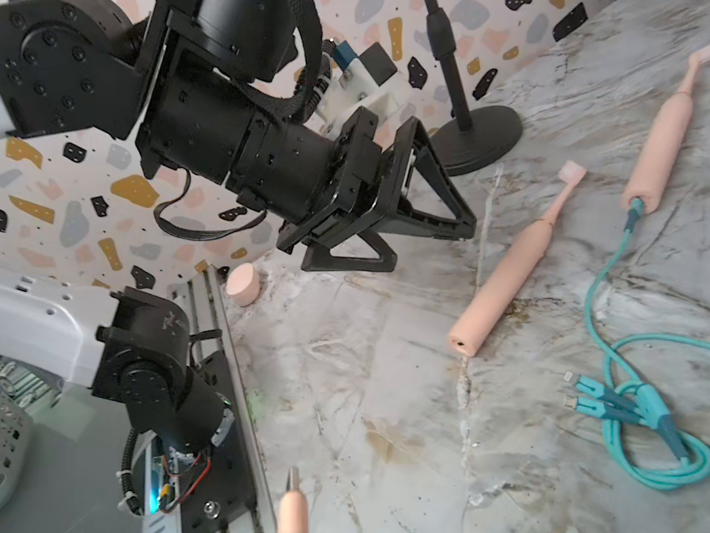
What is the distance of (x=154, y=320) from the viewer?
1.121 feet

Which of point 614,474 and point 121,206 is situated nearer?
point 614,474

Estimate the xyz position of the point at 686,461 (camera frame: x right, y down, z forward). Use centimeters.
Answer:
(17.0, 9.6, 24.7)

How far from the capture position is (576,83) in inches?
22.97

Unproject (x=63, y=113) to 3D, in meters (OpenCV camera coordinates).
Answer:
(-0.151, -0.073, 0.217)

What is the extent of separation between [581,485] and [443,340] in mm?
144

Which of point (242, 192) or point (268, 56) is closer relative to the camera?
point (268, 56)

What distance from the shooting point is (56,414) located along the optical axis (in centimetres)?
56.7

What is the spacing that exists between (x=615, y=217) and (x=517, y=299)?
10.5cm

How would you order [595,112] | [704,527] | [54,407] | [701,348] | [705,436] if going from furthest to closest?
1. [54,407]
2. [595,112]
3. [701,348]
4. [705,436]
5. [704,527]

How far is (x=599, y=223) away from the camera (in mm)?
409

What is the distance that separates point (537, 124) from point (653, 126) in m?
0.135

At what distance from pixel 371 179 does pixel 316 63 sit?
0.068 m

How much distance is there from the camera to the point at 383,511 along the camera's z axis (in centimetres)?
29.7

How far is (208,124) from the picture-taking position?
249 mm

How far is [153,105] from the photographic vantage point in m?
0.245

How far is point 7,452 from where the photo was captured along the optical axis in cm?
48.6
